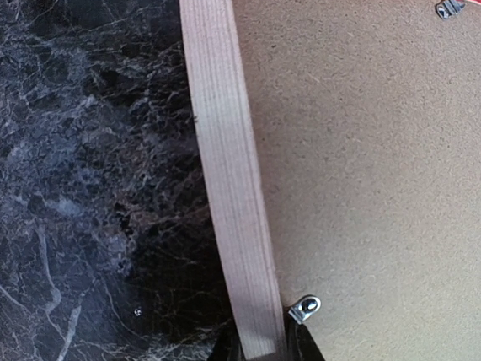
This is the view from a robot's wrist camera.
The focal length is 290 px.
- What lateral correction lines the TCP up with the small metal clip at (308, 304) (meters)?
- right by 0.016 meters
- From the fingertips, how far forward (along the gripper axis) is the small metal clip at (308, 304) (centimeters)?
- 1.3 centimeters
